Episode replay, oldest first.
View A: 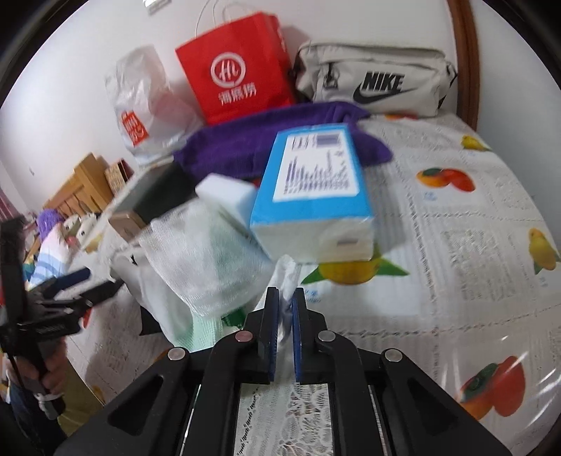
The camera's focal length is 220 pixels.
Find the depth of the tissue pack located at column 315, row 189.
157 millimeters
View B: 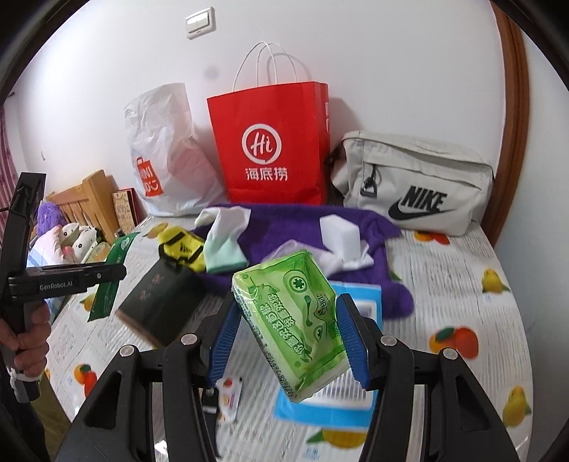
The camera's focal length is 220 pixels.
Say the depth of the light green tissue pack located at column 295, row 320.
102 millimeters
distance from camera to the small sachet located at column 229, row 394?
198 millimeters
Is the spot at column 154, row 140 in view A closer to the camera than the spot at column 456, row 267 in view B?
no
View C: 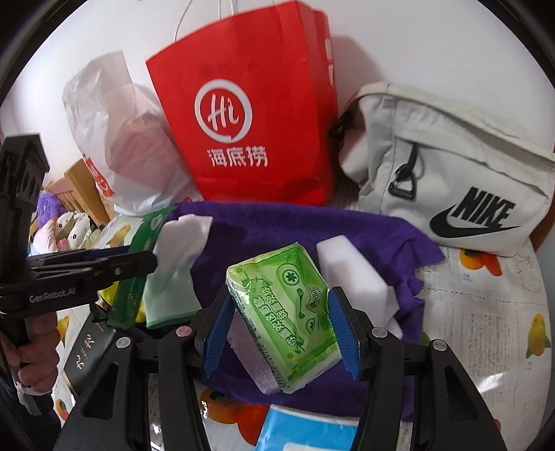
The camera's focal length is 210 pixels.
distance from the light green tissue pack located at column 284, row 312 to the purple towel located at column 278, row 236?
177 millimeters
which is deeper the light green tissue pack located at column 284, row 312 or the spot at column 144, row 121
the spot at column 144, row 121
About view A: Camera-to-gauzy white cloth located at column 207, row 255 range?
165 millimeters
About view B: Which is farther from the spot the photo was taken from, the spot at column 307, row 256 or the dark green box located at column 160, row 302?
the dark green box located at column 160, row 302
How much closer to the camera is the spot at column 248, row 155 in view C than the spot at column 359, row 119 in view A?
111 millimeters
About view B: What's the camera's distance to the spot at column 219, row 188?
513 millimeters
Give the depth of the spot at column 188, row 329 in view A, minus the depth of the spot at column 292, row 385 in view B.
52 millimeters
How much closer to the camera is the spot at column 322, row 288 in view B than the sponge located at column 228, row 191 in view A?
87 millimeters
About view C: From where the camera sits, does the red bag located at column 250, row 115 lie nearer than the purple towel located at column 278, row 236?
yes
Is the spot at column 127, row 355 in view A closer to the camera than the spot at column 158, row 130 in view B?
yes
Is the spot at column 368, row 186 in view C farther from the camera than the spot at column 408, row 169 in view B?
no
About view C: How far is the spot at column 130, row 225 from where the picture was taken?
366 millimeters
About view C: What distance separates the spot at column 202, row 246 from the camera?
240 millimeters
